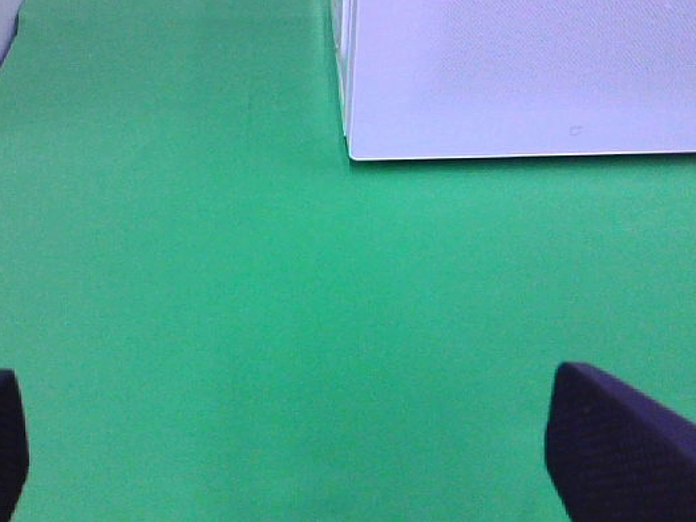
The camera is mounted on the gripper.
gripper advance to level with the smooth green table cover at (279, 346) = 28 cm
